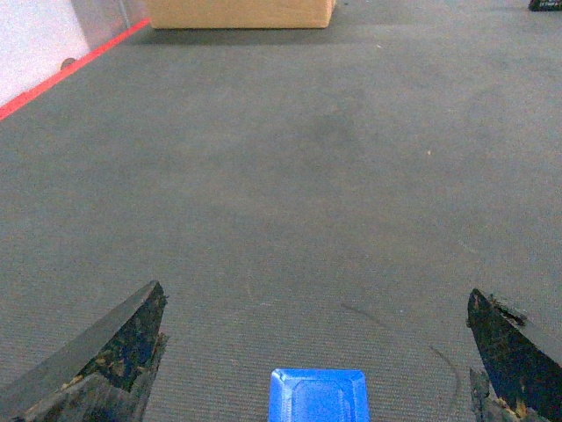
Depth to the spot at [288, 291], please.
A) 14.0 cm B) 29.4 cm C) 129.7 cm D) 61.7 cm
B
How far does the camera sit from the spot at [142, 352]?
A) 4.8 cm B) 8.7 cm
B
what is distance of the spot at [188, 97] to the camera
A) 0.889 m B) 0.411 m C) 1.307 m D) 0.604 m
D
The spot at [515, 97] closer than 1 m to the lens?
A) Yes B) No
A
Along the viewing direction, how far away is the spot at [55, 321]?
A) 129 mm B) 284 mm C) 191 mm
B
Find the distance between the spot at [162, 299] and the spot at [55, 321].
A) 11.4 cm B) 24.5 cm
B
